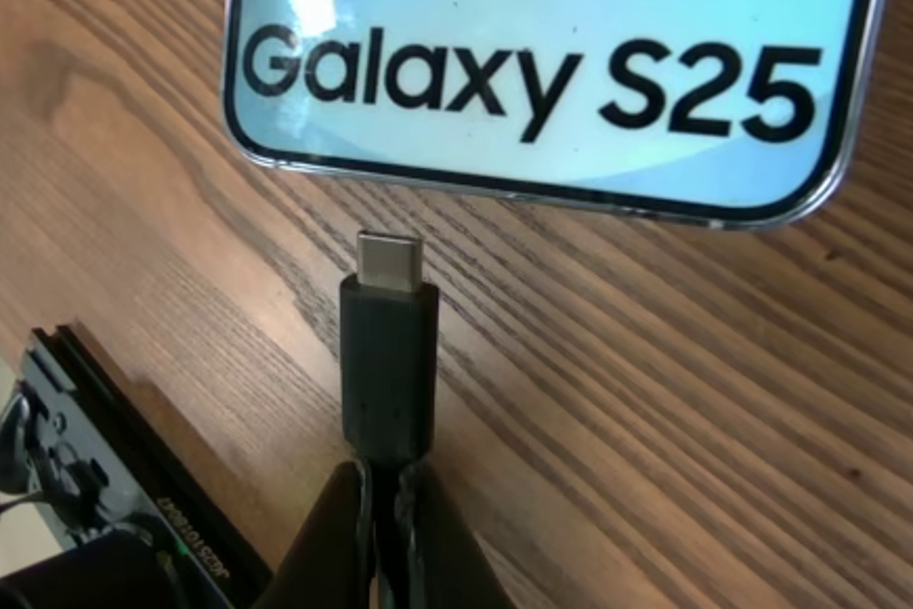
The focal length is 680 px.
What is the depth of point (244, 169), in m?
0.28
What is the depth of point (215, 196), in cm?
28.8
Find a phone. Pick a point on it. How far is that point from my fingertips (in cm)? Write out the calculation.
Where the fingertips would meet: pixel (386, 493), depth ~ 9.5 cm
Phone: pixel (574, 36), depth ~ 7.0 cm
Ahead = object depth - fingertip depth = 7.0 - 9.5 = -2.5 cm
Right of the fingertips ~ 1.9 cm
Down from the fingertips ~ -5.6 cm
Distance = sqrt(ahead**2 + right**2 + down**2) = sqrt((-2.5)**2 + 1.9**2 + (-5.6)**2) = 6.4 cm
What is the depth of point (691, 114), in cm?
6.6
